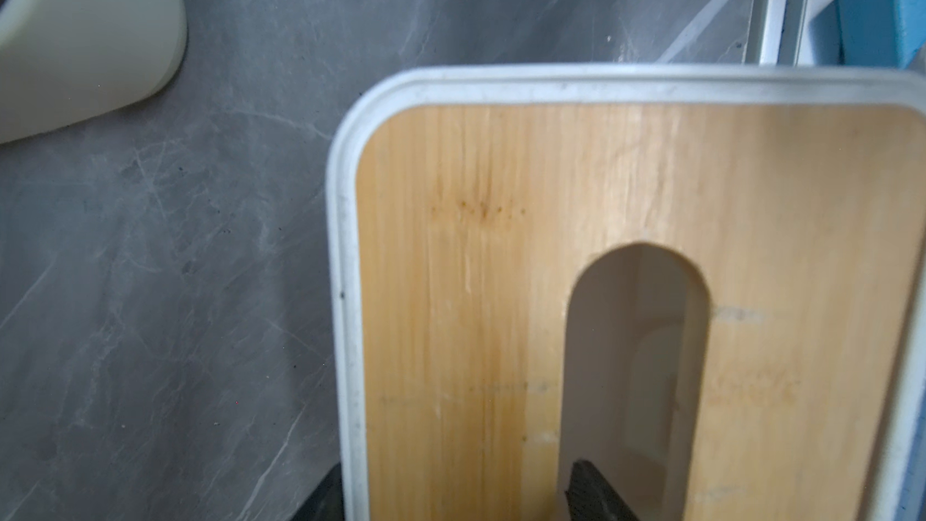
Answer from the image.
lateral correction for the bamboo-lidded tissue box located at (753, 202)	Right
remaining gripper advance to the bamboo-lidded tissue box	1.0 cm
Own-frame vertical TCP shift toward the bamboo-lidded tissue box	Up
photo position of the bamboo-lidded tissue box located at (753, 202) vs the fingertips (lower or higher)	Higher
